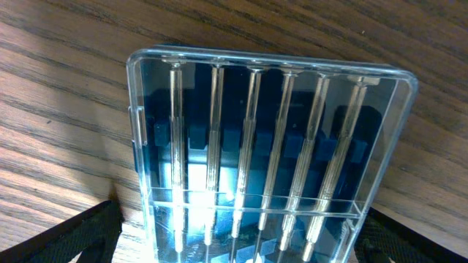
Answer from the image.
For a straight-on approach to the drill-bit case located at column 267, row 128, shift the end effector 0.4 in to the right and 1.6 in up.
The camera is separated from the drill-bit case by 2.8 in.
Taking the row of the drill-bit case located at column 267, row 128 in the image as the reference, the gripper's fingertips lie below it.
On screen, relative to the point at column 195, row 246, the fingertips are higher.
